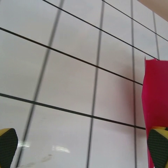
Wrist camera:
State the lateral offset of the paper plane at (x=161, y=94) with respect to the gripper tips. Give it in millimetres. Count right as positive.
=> 125
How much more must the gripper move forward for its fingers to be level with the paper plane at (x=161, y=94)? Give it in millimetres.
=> 118
